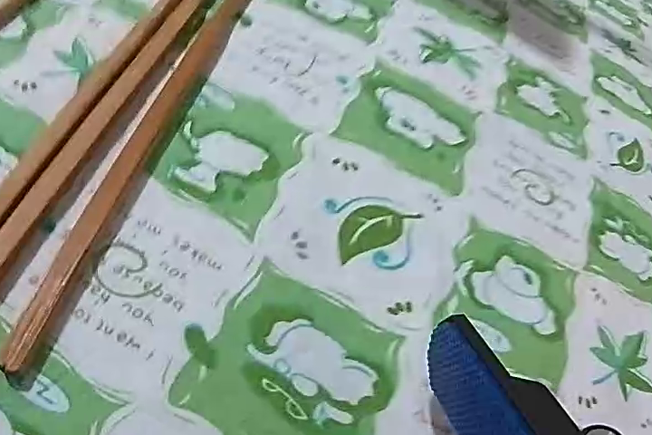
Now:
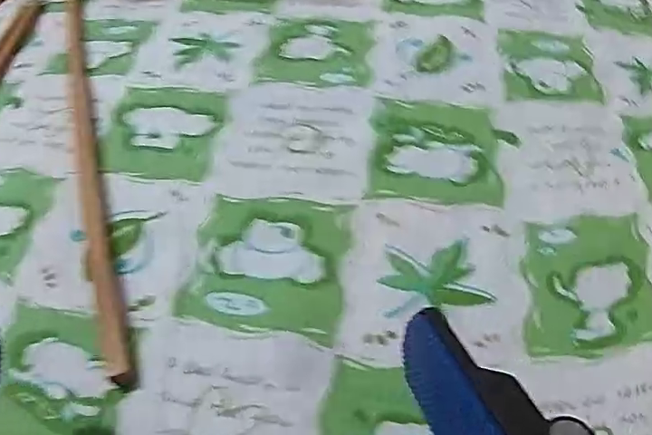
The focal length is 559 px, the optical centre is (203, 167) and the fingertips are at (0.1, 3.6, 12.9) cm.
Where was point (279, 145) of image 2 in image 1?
[521, 187]
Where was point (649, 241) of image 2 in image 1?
out of view
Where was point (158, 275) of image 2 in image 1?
[416, 282]
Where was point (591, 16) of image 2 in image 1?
out of view
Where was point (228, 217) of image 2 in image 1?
[482, 244]
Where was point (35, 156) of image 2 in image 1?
[274, 92]
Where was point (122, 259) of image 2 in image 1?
[382, 251]
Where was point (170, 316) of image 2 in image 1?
[428, 330]
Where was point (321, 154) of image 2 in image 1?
[554, 212]
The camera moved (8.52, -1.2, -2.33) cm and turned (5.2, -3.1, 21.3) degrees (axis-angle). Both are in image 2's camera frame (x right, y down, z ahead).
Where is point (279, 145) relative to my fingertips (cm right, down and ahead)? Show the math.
Same point in image 1: (521, 187)
Lens distortion: too large to triangulate
Depth ≈ 17.9 cm
Right of the camera = (x - centre x) · depth / focal length = (279 - 203) · 17.9 / 559 = 2.4 cm
Down from the camera = (y - centre y) · depth / focal length = (145 - 167) · 17.9 / 559 = -0.7 cm
Offset = (right, down, depth) - fingertips = (2.4, -0.7, 17.9) - (0.1, 3.6, 12.9) = (2.3, -4.3, 5.0) cm
Between the fingers? no
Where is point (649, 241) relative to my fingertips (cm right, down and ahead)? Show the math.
Same point in image 1: out of view, so can't triangulate
Depth ≈ 12.5 cm
Right of the camera ≈ 13.2 cm
Down from the camera ≈ 2.2 cm
Offset = (right, down, depth) - fingertips = (13.2, 2.2, 12.5) - (0.1, 3.6, 12.9) = (13.1, -1.4, -0.4) cm
Between the fingers? no
